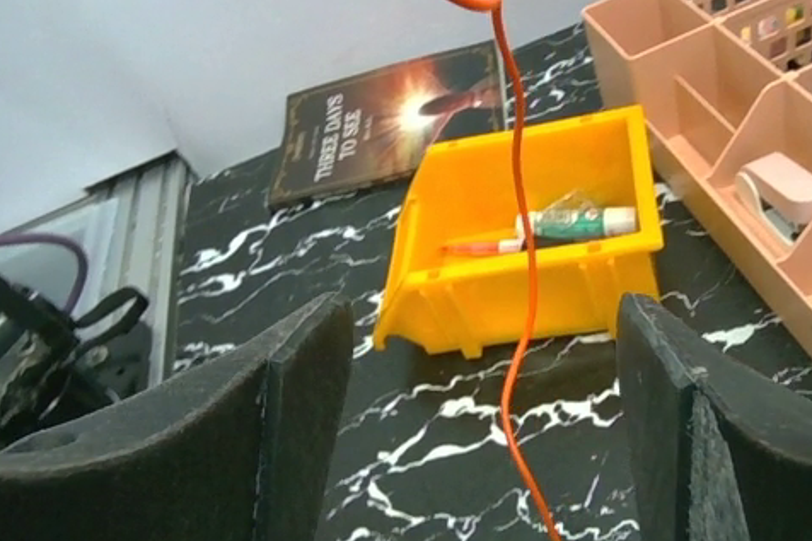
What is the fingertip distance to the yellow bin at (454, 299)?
about 25.8 centimetres
